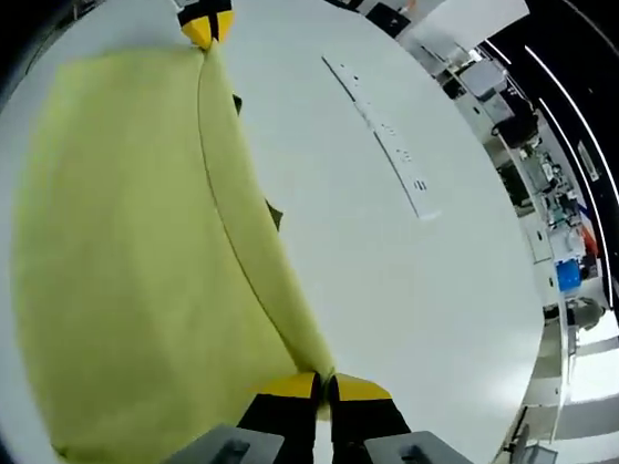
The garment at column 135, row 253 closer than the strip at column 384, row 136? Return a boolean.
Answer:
True
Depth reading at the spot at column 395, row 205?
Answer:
About 216 millimetres.
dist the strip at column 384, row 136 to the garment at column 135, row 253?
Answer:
About 274 millimetres.
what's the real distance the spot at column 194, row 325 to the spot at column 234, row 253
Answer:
About 45 millimetres.
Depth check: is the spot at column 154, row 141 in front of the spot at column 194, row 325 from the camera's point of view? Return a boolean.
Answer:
False
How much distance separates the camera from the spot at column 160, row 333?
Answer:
About 89 millimetres.
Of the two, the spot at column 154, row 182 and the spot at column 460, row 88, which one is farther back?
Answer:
The spot at column 460, row 88.
